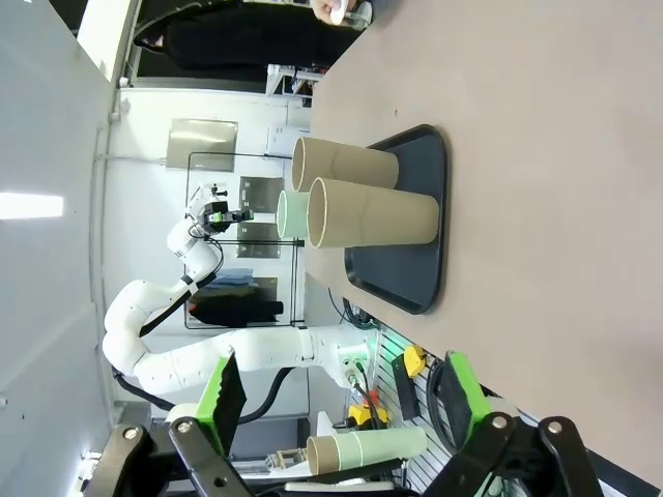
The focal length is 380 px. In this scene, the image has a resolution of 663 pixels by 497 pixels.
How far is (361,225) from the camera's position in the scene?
0.43m

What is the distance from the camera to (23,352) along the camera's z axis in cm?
205.5

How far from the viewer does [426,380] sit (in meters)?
0.75

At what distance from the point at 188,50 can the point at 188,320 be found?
299.4 cm

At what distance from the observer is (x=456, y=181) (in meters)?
0.44

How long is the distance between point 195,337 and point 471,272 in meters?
4.21

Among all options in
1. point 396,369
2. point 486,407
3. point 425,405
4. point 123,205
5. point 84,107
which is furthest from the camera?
point 123,205

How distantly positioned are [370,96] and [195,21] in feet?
6.72

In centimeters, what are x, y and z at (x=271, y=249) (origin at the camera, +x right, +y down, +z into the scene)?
(-72.3, -10.5, 439.4)

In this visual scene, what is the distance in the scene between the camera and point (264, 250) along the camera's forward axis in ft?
14.33

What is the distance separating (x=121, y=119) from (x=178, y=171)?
102.4 cm

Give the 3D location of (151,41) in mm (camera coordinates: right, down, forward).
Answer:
(-1226, -1457, 2045)

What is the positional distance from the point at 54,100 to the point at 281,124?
8.793 feet

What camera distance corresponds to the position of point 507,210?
35.8cm

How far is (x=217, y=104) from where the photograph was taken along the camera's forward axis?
4178 millimetres

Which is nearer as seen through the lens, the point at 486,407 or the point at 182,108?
the point at 486,407

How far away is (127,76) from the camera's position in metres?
3.89

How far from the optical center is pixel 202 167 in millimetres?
4151

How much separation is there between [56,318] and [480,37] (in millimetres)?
3614

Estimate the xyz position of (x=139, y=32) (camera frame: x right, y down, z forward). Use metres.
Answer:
(-1.293, -1.501, 1.959)

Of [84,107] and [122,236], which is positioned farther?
[122,236]

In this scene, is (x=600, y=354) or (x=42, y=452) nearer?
(x=600, y=354)

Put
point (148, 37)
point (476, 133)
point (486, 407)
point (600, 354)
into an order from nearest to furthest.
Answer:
1. point (486, 407)
2. point (600, 354)
3. point (476, 133)
4. point (148, 37)
